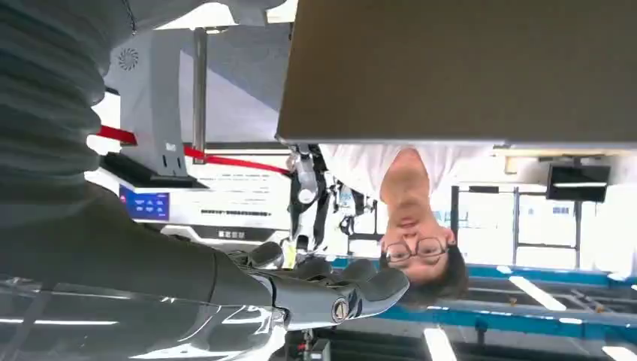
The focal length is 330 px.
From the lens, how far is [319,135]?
190mm

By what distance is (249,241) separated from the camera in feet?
27.602

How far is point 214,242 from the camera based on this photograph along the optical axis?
27.858 feet

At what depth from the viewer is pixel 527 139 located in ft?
0.566

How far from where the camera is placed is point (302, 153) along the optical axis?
6.294 ft
